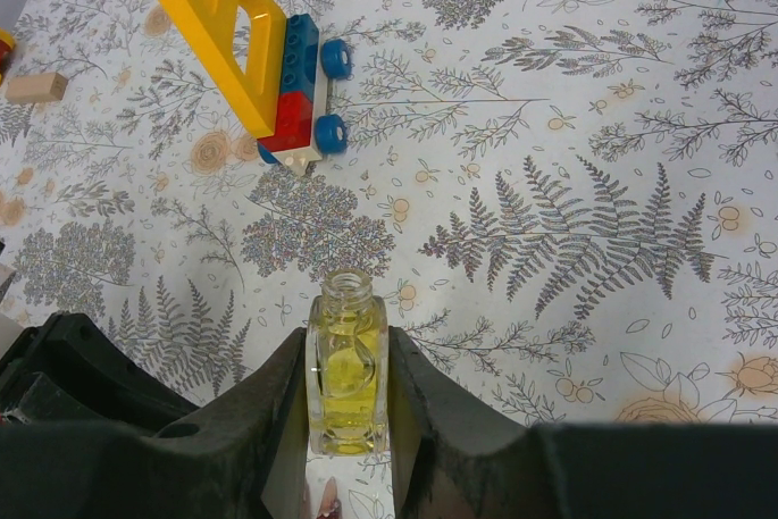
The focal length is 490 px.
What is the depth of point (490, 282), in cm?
29.4
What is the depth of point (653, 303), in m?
0.259
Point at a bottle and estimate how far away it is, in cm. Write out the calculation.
Pixel: (348, 346)
Edge pixels: (346, 269), (346, 454)
Apparent span = 454 - 269 = 185 px
Physical span ~ 5.1 cm
Depth = focal length * physical span / apparent span = 490 * 5.1 / 185 = 13.5 cm
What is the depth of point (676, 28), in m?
0.291
